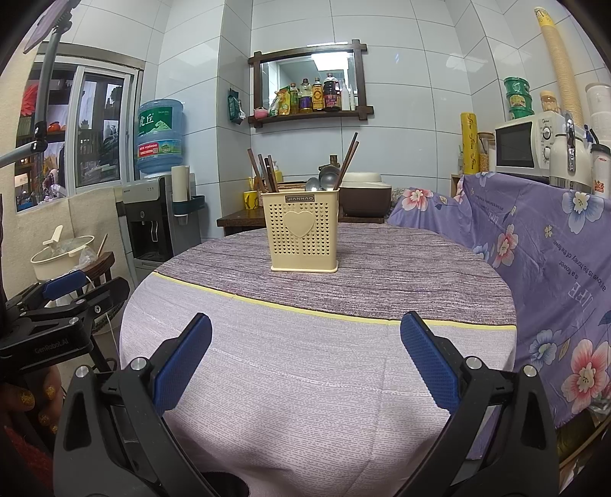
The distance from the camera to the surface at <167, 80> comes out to 990 millimeters.
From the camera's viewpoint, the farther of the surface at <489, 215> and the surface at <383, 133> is the surface at <383, 133>.
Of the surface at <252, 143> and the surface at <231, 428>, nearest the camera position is the surface at <231, 428>.
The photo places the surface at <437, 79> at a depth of 1035 millimeters.
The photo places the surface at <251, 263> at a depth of 513 millimeters.
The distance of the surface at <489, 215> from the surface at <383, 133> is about 782 millimeters.
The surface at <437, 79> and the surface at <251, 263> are 1542 millimeters apart.
